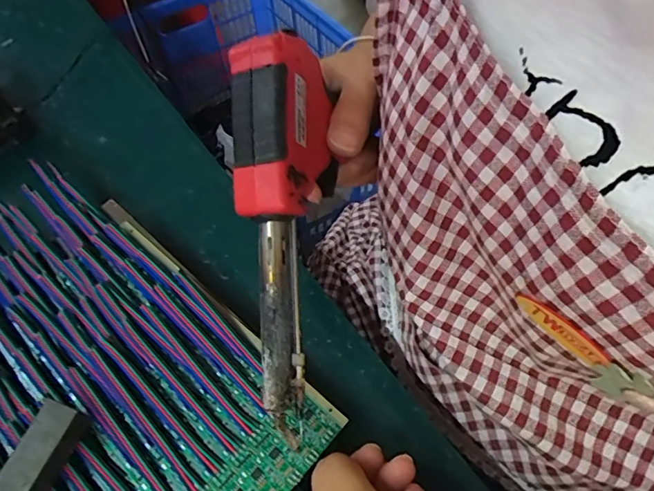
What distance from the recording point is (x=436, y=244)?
0.23m

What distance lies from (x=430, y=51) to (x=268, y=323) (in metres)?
0.14

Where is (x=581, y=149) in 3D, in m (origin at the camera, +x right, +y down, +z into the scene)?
(0.087, -0.033, 0.164)

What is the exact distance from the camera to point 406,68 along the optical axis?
217mm

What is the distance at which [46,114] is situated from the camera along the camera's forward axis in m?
0.43

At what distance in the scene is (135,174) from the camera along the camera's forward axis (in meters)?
0.39

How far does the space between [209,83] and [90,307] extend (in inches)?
45.01

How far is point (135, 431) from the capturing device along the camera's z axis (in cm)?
24.4

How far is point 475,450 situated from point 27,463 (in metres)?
0.24

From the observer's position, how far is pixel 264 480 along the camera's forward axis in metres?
0.23

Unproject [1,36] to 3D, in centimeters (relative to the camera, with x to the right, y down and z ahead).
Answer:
(-34.6, -22.2, 50.9)

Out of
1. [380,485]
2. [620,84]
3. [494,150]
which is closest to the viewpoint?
[620,84]

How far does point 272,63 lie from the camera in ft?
0.69

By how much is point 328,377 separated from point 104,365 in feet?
0.41

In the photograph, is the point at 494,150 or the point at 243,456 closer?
the point at 494,150

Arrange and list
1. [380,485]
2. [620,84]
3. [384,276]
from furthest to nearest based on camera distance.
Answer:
[384,276], [380,485], [620,84]

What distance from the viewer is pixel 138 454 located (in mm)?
239

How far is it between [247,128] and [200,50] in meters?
1.17

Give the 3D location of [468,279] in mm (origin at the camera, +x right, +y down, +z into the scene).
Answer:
(71, 17, 242)

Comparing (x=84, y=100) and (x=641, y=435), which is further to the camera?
(x=84, y=100)

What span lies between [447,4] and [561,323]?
0.442 feet

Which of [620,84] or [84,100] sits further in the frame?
[84,100]

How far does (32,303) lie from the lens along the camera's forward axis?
0.28 meters
